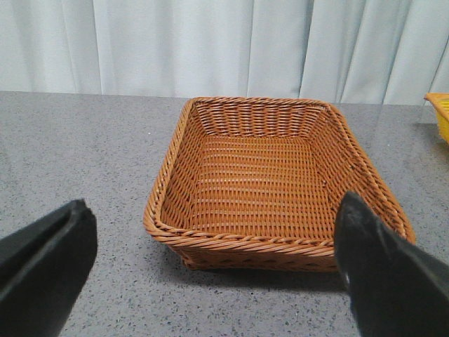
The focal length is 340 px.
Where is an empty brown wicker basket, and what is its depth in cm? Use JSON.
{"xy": [266, 241], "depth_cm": 28.8}
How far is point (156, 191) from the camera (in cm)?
34.5
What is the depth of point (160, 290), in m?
0.322
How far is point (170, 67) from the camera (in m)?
0.729
